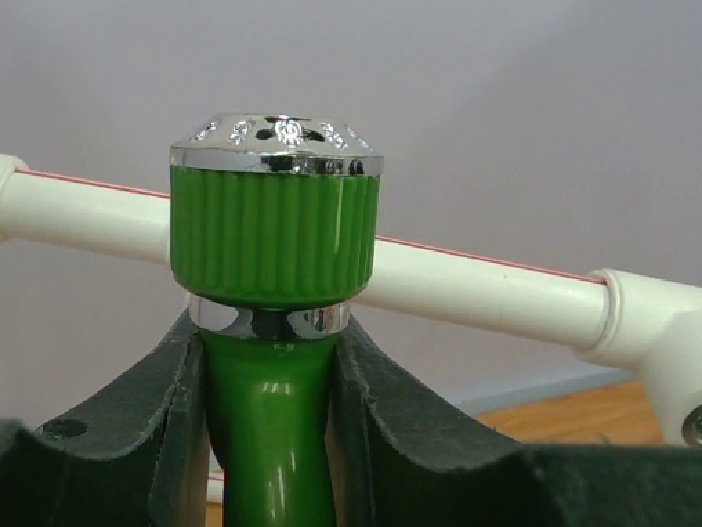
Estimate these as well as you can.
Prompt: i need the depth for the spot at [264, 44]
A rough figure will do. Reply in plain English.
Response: Roughly 41cm from the viewpoint.

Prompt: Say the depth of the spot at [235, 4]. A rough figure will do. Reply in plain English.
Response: About 39cm from the camera.

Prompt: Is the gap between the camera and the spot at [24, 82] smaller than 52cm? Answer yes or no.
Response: yes

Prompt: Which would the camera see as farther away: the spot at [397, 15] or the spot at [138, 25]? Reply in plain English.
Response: The spot at [397, 15], I'd say.

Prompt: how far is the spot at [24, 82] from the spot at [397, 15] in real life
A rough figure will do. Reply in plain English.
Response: Close to 27cm.

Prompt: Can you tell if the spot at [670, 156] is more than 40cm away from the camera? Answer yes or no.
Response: yes

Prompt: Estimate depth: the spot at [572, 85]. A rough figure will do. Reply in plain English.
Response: 56cm or so.

